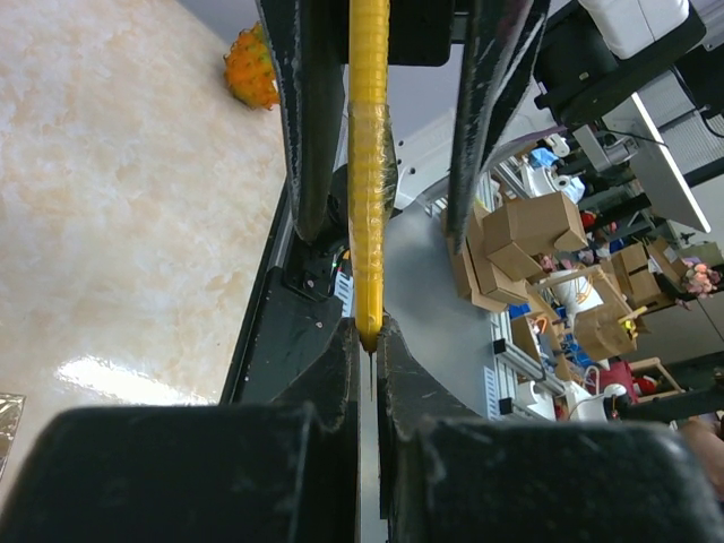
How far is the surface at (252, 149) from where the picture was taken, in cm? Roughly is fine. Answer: 61 cm
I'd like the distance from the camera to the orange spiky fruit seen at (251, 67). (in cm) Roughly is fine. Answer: 57 cm
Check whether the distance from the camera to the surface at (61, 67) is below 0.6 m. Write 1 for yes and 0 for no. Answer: 1
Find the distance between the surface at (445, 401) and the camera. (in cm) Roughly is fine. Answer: 8 cm
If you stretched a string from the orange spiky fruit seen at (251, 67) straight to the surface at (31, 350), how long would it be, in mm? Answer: 420 mm
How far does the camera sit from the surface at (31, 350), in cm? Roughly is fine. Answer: 34 cm
